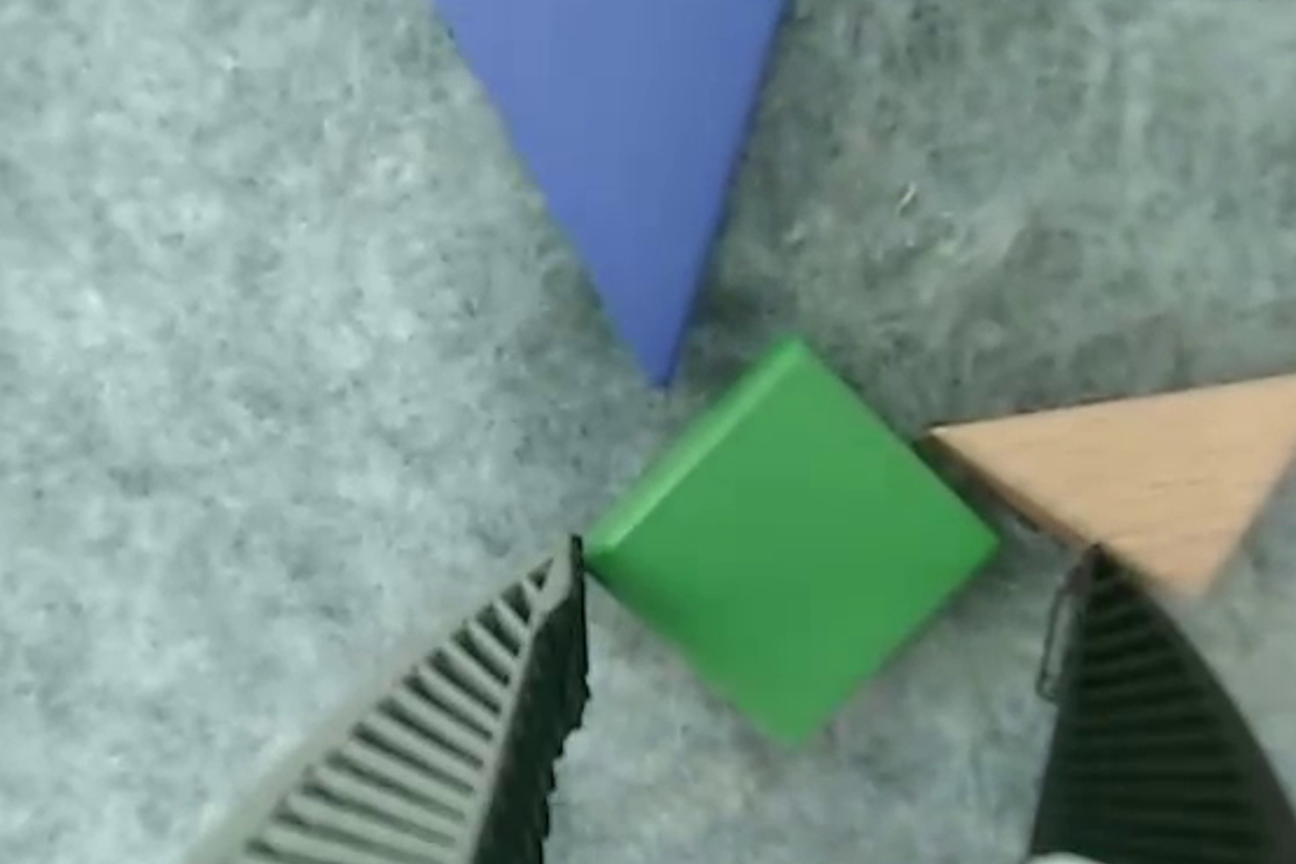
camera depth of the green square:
5 inches
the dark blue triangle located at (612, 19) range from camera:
4 inches
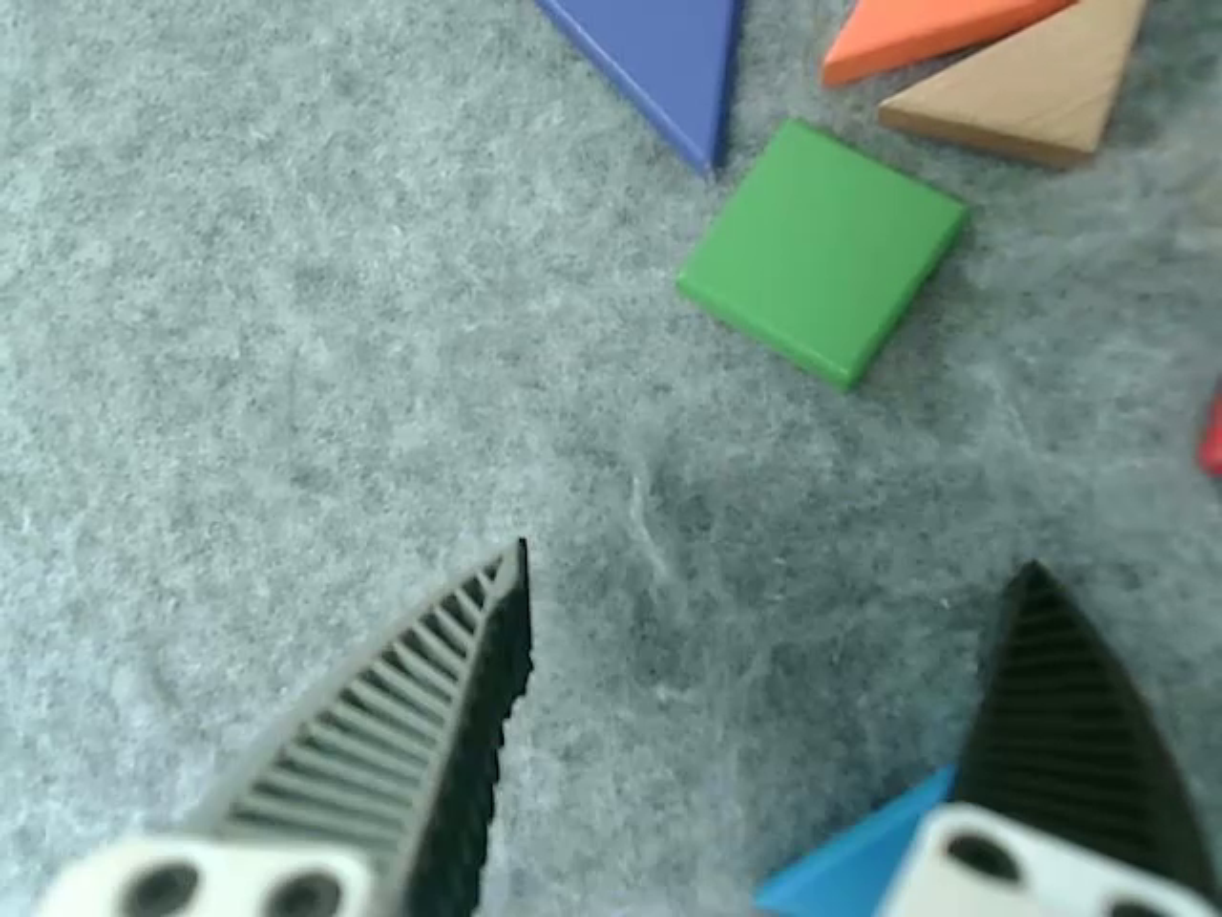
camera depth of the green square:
6 inches
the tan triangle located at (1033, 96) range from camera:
6 inches
